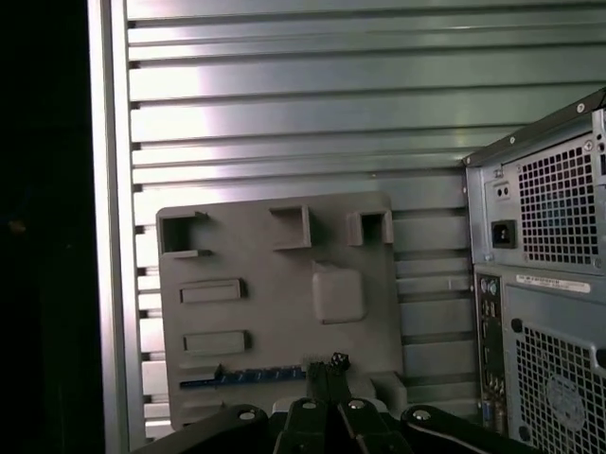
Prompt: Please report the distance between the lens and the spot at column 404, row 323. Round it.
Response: 35 cm

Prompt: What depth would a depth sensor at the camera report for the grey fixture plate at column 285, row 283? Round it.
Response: 35 cm

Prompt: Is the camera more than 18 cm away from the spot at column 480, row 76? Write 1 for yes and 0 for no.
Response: 1

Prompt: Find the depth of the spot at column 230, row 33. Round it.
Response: 36 cm

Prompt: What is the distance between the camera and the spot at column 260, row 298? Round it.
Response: 34 cm

